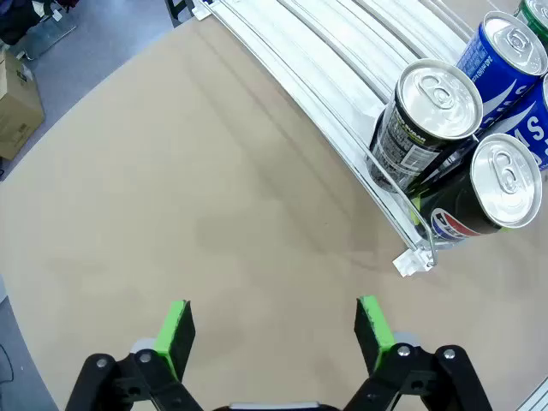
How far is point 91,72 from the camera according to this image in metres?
1.44

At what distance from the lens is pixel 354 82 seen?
0.904 feet

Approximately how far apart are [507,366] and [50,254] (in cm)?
50.7

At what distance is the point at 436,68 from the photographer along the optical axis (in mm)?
147

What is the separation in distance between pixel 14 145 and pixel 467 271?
2.09 metres

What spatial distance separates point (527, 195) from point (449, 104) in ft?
0.22

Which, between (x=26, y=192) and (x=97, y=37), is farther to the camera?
(x=97, y=37)

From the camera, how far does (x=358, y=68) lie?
278 mm

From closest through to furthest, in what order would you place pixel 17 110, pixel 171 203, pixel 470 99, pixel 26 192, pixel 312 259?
1. pixel 470 99
2. pixel 312 259
3. pixel 171 203
4. pixel 26 192
5. pixel 17 110

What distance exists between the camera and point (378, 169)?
22.3 centimetres

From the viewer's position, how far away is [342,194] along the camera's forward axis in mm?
264

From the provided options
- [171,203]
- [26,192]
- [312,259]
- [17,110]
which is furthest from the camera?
[17,110]

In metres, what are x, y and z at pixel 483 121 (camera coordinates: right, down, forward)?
(0.152, -0.064, 0.184)

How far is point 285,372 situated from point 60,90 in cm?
197.7

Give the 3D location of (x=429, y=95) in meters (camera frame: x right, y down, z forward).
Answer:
(0.082, -0.060, 0.143)

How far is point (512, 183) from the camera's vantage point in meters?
0.13

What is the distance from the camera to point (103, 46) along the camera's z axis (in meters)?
1.47

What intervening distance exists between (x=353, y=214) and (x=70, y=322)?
0.32 meters

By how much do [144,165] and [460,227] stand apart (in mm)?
281

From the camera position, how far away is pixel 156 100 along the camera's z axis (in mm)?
304

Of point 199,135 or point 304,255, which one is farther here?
point 199,135

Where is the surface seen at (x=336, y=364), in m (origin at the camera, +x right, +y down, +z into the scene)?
(0.052, 0.134, 0.239)
